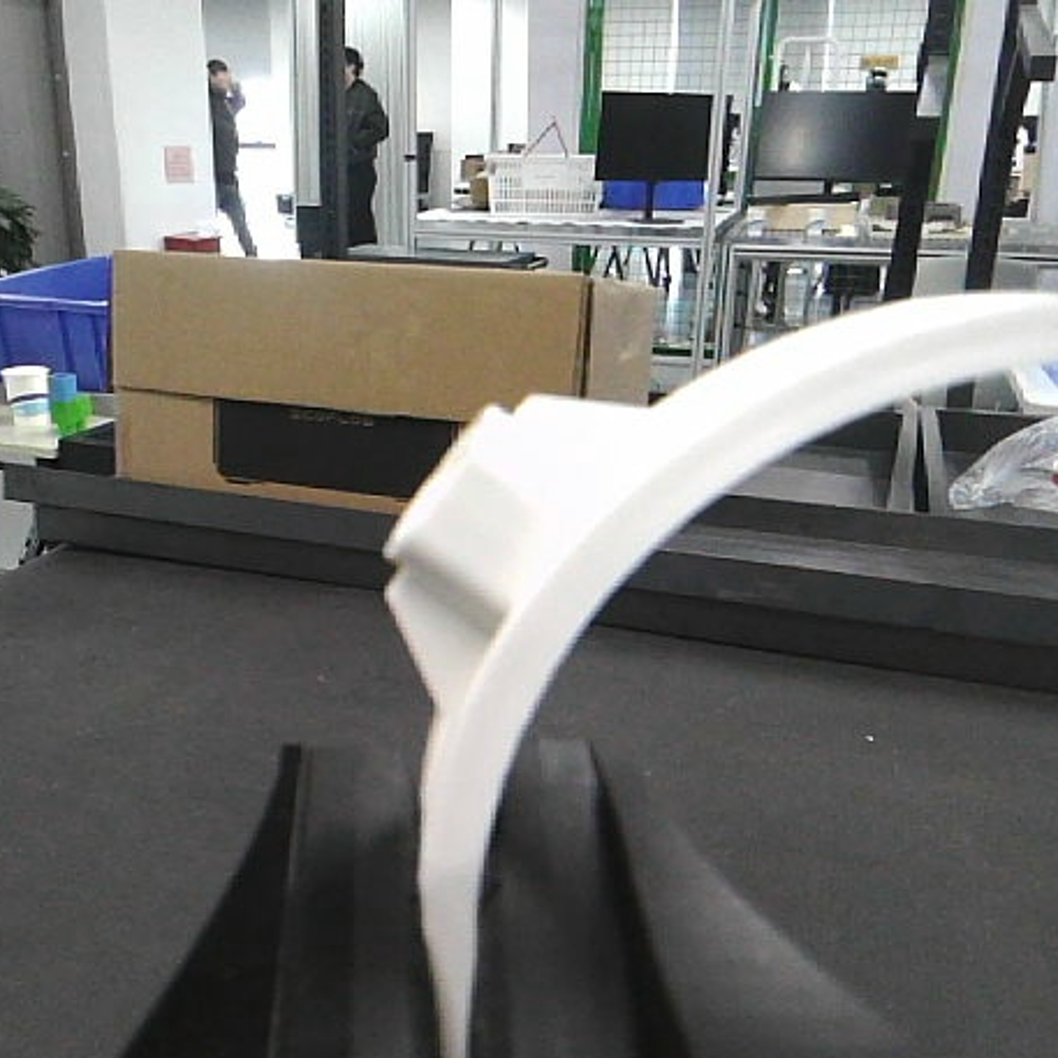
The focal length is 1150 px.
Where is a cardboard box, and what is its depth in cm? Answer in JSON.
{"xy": [274, 376], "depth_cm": 103.9}
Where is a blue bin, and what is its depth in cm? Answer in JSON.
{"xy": [47, 313], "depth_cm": 175.6}
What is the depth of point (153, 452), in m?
1.100
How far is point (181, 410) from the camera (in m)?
1.081
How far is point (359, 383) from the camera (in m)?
1.010
